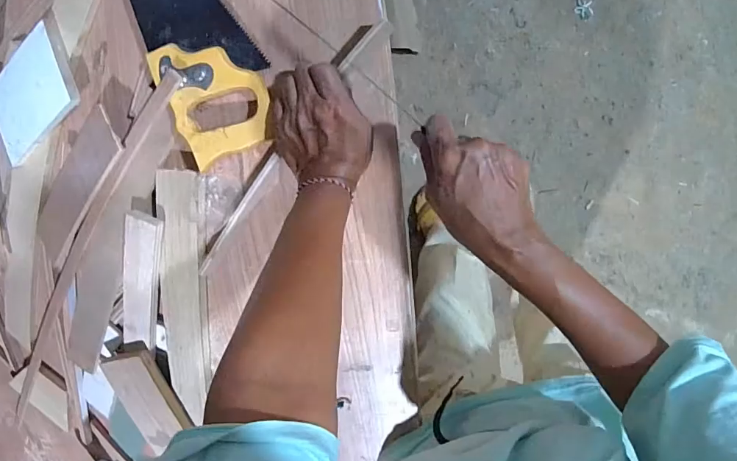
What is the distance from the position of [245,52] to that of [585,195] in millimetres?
978

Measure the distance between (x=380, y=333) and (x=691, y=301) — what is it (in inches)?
44.81

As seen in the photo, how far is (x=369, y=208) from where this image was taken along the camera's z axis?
1.390 feet

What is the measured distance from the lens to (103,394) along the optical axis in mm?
558

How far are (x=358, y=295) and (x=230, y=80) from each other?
24.5 centimetres

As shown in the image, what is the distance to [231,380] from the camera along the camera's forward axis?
0.219m

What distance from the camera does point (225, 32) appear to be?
0.394 m

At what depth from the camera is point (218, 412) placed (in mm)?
206

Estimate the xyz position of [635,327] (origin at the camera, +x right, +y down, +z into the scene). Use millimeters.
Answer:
(194, 64, 282)

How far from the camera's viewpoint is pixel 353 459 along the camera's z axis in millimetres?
514

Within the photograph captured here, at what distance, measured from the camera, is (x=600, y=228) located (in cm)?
110.7

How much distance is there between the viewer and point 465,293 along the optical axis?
2.500 feet

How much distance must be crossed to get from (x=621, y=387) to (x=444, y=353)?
347 mm

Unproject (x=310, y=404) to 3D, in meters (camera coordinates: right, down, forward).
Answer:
(-0.030, 0.089, 0.219)

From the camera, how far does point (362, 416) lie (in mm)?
489

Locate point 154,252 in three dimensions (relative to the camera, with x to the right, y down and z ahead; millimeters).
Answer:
(-228, 17, 446)

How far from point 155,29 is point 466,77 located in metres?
0.826
